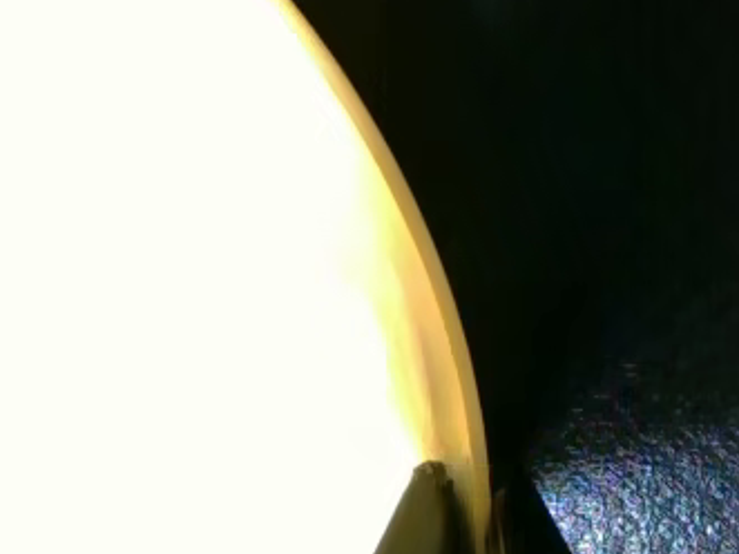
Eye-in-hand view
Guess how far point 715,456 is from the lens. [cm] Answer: About 9.2 cm.
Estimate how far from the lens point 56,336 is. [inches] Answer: Estimated at 4.5 in.
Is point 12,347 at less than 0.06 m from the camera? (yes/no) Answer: no
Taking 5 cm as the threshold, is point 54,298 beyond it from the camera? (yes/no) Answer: yes
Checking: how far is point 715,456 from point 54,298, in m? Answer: My estimate is 0.096 m.
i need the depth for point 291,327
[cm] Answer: Its depth is about 10.0 cm.
